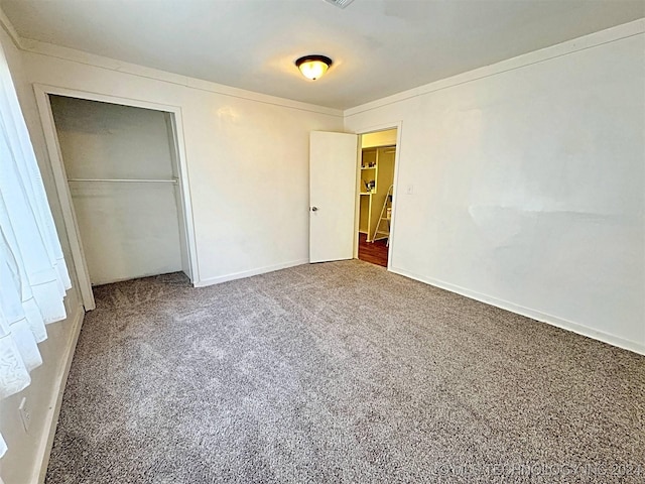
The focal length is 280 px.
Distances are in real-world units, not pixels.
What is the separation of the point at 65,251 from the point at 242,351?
6.37 ft

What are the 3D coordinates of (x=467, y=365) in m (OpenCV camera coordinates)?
(1.03, 0.88, 1.98)

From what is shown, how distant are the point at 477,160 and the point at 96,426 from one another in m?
3.60

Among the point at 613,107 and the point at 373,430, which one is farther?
the point at 613,107

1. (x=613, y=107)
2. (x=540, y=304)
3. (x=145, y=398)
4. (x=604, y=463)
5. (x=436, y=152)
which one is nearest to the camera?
(x=604, y=463)

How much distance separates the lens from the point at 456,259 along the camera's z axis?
3.18 meters

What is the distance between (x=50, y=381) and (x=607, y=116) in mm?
4127

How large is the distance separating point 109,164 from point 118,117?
568 mm

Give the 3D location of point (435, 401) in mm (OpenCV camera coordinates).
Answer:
(678, 955, 1663)

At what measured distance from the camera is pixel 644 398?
5.51ft

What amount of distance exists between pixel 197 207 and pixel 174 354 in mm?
1719

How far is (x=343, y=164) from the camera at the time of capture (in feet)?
13.7

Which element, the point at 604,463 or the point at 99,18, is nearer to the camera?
the point at 604,463

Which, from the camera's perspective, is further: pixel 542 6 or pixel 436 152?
pixel 436 152

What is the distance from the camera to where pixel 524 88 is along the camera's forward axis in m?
2.46

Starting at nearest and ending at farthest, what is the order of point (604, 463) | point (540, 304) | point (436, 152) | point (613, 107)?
1. point (604, 463)
2. point (613, 107)
3. point (540, 304)
4. point (436, 152)

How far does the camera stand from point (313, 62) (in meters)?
2.37

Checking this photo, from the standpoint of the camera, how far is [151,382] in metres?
1.80

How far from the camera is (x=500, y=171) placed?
2.70m

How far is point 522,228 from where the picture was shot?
8.57 feet

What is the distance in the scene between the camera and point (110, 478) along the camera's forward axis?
1.22 meters

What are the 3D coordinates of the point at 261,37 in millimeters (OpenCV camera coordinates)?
(-462, -1545, 2105)

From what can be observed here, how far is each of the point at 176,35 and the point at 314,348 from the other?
259cm
